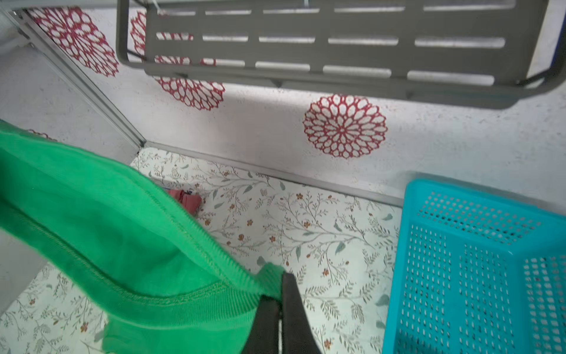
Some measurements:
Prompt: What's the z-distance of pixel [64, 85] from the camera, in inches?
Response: About 21.6 inches

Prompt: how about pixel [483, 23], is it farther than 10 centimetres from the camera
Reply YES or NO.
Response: YES

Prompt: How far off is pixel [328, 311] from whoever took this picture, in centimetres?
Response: About 39.3 centimetres

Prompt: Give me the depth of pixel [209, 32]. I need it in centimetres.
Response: About 27.9 centimetres

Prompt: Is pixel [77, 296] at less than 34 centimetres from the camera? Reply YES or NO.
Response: NO

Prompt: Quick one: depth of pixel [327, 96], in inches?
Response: About 14.6 inches

